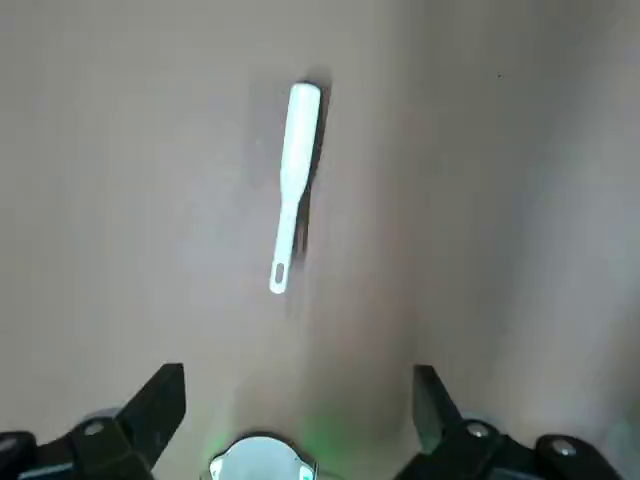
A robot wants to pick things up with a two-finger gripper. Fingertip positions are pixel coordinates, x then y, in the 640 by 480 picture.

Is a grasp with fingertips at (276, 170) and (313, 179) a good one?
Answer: Yes

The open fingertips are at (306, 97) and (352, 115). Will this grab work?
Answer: No

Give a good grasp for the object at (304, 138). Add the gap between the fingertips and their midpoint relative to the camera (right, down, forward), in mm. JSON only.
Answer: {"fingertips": [[273, 183], [312, 189]], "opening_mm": 56, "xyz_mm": [-40, -84, 556]}

